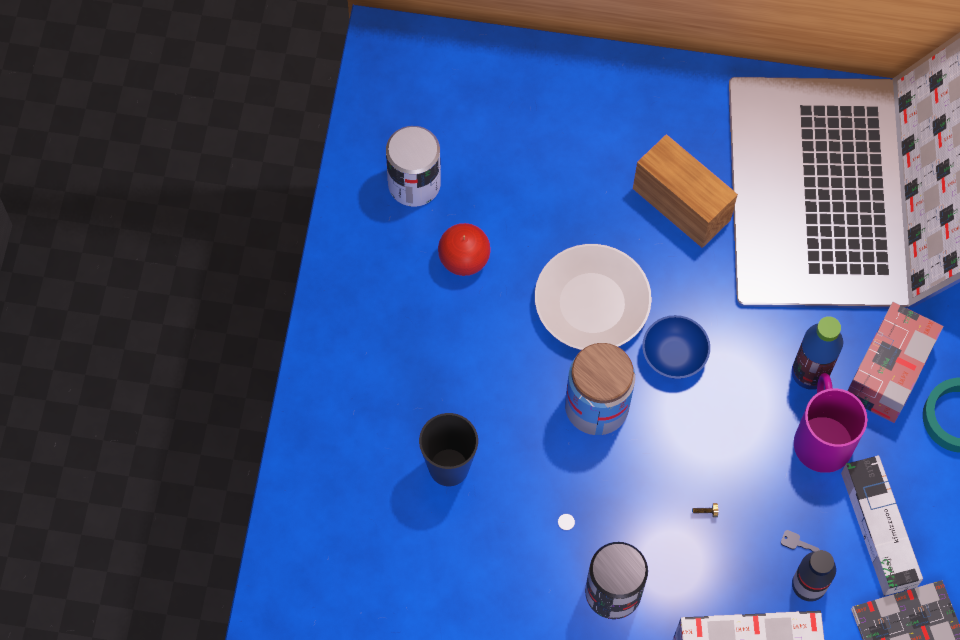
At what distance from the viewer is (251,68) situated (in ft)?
12.625

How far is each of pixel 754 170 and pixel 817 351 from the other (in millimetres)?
341

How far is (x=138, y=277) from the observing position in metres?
3.688

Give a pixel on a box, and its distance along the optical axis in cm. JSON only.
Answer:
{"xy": [881, 525], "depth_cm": 278.8}

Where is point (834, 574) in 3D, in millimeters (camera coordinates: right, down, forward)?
(451, 324, 2725)

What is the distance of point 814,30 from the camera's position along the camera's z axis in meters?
3.030

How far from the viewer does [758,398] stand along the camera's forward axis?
289.8 cm

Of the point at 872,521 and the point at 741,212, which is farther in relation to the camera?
the point at 741,212

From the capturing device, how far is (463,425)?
2.785 metres

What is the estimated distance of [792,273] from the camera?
9.701ft

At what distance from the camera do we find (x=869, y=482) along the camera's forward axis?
2.811 m

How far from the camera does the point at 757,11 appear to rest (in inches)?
118.36

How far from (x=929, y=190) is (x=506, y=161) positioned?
1.934ft

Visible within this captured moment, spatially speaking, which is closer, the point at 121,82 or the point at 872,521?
the point at 872,521

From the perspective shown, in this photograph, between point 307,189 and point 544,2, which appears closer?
point 544,2

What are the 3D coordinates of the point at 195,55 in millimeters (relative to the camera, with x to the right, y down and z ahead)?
(-513, -477, 3857)

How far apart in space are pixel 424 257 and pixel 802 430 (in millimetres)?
576

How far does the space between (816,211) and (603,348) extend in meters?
0.420
